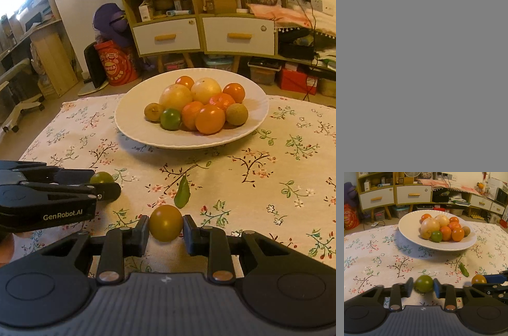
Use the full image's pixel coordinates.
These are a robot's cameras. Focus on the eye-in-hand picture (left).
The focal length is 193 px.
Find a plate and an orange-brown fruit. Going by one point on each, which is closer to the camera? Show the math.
Plate: pixel (136, 123), depth ≈ 24.5 cm
Orange-brown fruit: pixel (165, 233), depth ≈ 13.4 cm
Compare the depths: 13.4 < 24.5
Answer: orange-brown fruit
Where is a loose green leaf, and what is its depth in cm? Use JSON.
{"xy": [182, 194], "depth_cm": 19.8}
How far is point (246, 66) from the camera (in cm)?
90.2
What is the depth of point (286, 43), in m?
0.633
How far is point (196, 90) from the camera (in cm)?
24.6
